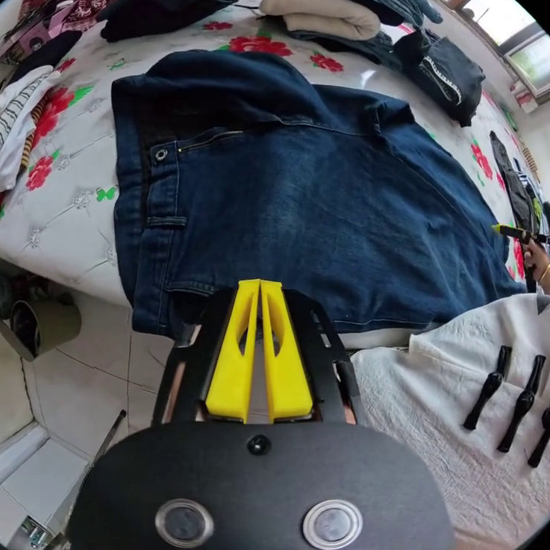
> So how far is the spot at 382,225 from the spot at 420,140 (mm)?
280
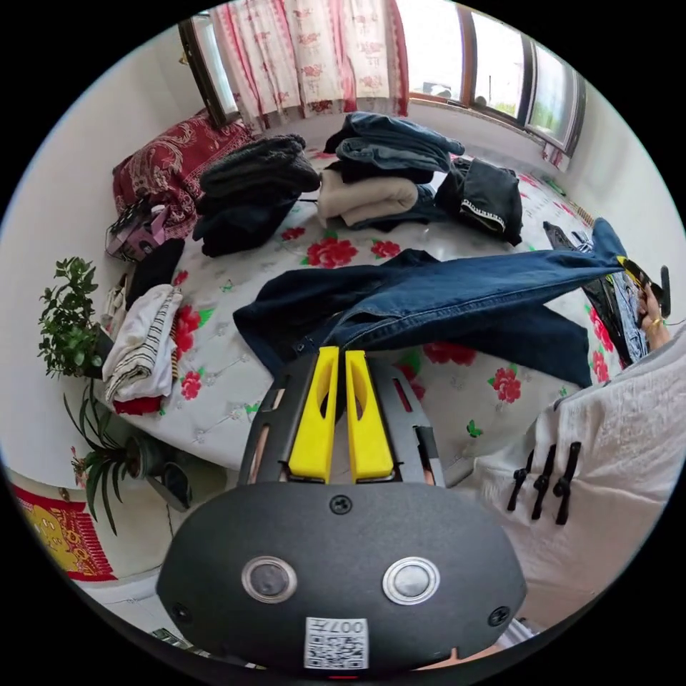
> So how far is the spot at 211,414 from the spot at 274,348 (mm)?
221
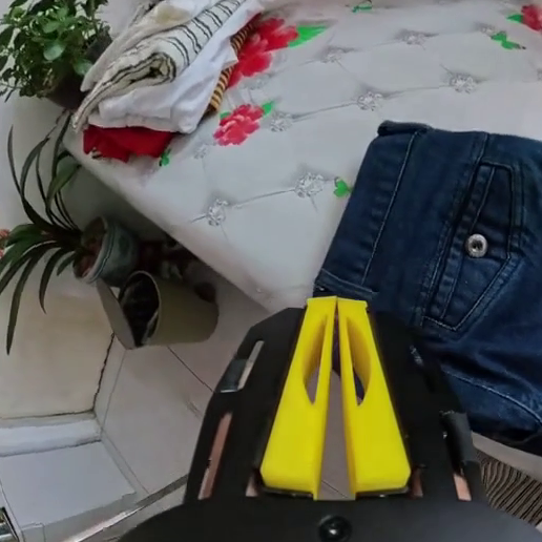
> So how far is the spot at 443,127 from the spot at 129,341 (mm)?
1067
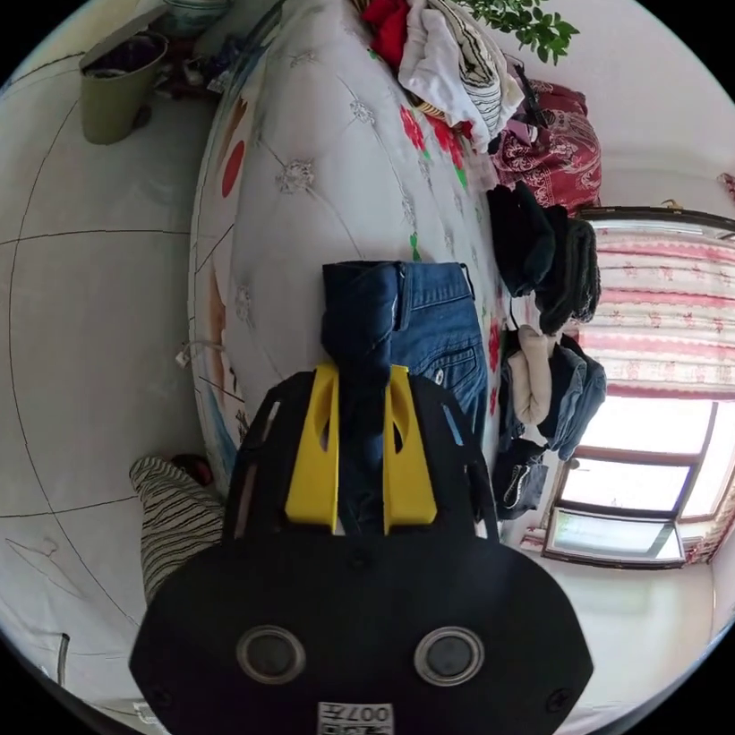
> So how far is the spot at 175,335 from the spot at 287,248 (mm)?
726
